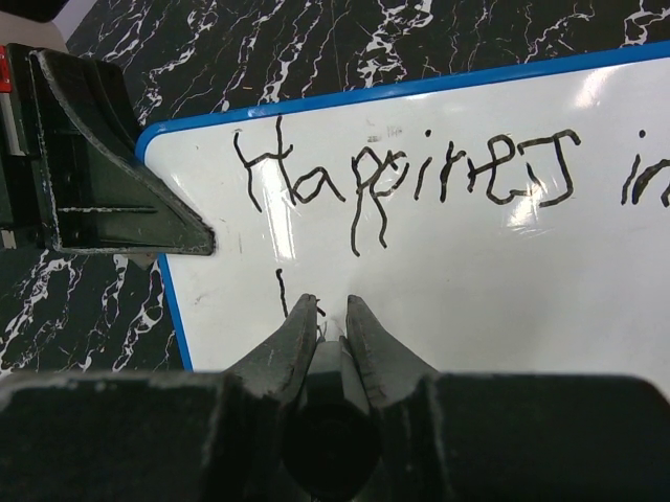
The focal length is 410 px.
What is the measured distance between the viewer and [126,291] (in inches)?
14.75

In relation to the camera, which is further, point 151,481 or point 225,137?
point 225,137

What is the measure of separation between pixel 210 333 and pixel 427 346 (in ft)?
0.408

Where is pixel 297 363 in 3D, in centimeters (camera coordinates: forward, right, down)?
(8.8, -0.9, 2.3)

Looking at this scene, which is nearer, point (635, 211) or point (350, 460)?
point (350, 460)

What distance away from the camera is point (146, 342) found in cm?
34.6

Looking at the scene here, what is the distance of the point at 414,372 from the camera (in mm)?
81

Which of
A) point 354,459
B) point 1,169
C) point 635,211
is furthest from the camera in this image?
point 1,169

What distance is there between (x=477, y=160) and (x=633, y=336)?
0.341 feet

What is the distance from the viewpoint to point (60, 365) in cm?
36.1

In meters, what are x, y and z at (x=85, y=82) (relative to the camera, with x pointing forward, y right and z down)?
(0.211, -0.132, -0.090)

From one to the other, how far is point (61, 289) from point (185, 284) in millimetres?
247

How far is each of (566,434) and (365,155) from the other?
17.0cm

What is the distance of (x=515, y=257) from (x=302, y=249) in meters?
0.102

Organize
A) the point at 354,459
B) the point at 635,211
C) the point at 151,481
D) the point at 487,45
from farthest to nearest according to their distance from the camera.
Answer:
1. the point at 487,45
2. the point at 635,211
3. the point at 354,459
4. the point at 151,481

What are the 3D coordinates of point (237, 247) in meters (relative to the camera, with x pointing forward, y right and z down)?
(0.221, -0.055, -0.004)

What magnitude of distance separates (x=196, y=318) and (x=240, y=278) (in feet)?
0.135

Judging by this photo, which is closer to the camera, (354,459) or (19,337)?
(354,459)

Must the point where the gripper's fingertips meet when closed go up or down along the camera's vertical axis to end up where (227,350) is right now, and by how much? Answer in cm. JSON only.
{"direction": "down", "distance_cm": 3.7}

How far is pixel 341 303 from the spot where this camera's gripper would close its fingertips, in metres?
0.064

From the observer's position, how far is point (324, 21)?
18.04 inches

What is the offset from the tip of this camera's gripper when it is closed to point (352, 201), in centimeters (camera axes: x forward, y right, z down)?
(4.9, 0.8, -4.6)

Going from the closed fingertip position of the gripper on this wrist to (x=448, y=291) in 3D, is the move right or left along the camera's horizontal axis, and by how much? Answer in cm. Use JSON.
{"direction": "right", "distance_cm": 5.4}

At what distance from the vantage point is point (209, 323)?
23.8cm

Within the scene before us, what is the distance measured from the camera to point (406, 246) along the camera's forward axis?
197 millimetres

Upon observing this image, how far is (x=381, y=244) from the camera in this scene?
0.200 m

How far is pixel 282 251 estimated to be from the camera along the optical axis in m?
0.214
